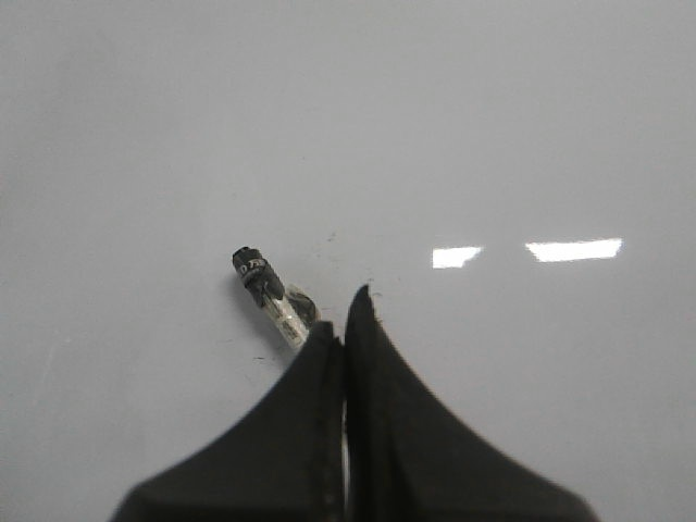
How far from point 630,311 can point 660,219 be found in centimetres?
6.5

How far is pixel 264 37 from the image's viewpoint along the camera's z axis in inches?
15.36

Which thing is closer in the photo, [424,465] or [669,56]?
[424,465]

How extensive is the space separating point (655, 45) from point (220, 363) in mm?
369

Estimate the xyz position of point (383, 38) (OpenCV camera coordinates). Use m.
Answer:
(0.025, -0.142, 0.383)

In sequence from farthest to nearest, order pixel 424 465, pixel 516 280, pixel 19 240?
pixel 19 240 > pixel 516 280 > pixel 424 465

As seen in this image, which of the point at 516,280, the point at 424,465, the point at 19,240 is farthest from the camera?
the point at 19,240

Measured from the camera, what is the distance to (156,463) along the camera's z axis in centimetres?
36.0

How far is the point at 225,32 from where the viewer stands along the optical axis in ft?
1.290

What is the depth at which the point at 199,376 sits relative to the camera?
0.367 m

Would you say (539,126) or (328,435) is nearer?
(328,435)

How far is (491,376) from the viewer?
0.351 metres

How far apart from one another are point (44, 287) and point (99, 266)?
42mm

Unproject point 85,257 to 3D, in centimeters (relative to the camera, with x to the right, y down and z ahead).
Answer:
(-18.8, 1.4, 38.2)

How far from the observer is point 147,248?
0.380 meters

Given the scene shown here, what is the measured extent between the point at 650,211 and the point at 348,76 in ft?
0.736

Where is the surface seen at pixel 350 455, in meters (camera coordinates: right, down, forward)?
(0.000, 0.044, 0.109)

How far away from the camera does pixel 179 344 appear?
0.371 meters

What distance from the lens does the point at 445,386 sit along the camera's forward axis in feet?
1.157

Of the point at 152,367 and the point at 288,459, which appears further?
the point at 152,367

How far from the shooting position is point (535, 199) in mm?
363

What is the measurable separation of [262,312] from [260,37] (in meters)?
0.199

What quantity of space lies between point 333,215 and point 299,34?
135 millimetres
